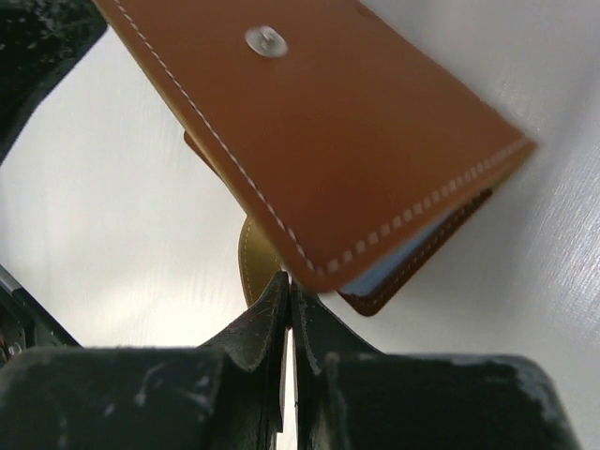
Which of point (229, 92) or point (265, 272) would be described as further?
point (265, 272)

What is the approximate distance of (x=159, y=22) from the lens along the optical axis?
8.1cm

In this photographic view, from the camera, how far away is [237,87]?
7.8 cm

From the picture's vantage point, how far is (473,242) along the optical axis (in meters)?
0.12

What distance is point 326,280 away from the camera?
2.54 inches

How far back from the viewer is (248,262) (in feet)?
0.52

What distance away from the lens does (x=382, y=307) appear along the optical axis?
0.13 meters

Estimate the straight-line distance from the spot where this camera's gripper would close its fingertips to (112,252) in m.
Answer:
0.16

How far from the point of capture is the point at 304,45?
0.09m

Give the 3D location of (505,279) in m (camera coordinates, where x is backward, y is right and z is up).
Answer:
(-0.114, 0.065, -0.016)

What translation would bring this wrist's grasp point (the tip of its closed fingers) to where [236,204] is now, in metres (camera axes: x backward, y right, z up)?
(-0.023, -0.026, 0.031)

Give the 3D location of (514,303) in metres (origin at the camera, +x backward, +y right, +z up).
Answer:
(-0.114, 0.067, -0.024)

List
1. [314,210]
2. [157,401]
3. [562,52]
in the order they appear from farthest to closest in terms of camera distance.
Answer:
[562,52], [314,210], [157,401]

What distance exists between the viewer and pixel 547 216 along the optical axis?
0.344 feet

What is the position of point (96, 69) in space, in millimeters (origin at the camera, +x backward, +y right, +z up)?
(-214, -120, 93)

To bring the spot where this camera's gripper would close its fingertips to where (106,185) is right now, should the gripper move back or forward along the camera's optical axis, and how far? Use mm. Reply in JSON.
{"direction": "forward", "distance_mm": 83}

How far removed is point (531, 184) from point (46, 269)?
0.36 m

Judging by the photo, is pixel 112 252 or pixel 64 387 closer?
pixel 64 387

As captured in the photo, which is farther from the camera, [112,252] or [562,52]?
[112,252]

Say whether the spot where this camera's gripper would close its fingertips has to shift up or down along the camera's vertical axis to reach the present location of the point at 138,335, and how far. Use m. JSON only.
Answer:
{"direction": "down", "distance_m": 0.053}

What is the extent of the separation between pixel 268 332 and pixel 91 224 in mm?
220

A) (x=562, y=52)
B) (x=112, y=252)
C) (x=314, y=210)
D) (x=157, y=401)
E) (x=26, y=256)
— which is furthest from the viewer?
(x=26, y=256)

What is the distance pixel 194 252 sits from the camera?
0.20 meters

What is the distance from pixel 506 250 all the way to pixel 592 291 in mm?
24

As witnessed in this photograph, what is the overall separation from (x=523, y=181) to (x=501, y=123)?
19 mm

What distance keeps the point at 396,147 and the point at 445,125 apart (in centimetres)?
1.8

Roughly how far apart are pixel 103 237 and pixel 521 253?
0.800 feet
